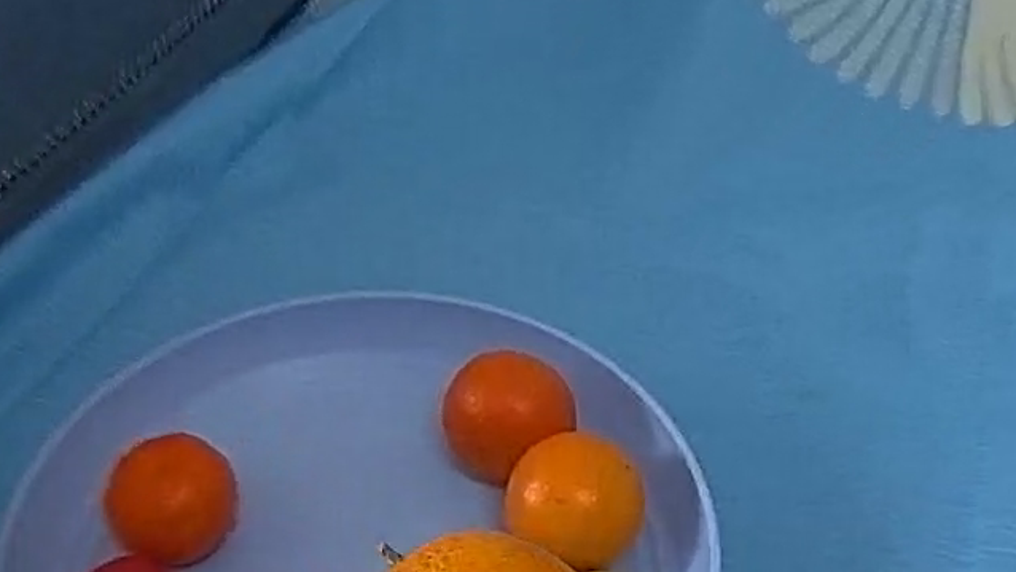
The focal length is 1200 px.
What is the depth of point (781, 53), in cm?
49.6
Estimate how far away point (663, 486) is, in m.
0.32
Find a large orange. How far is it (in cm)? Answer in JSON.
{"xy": [575, 491], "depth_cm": 30.8}
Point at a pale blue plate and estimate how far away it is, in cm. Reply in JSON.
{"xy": [319, 397], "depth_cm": 36.5}
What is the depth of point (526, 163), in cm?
45.8
